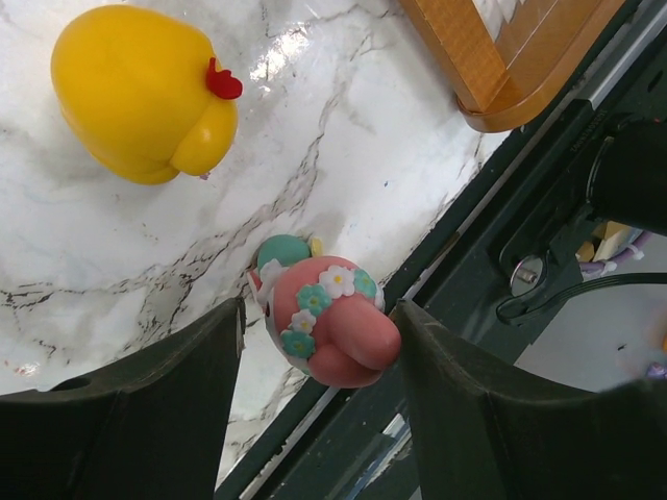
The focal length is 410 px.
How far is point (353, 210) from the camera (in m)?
0.18
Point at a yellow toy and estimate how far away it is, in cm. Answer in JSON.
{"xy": [147, 94], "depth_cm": 8.0}
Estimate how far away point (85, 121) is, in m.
0.08
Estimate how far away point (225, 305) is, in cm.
13.3
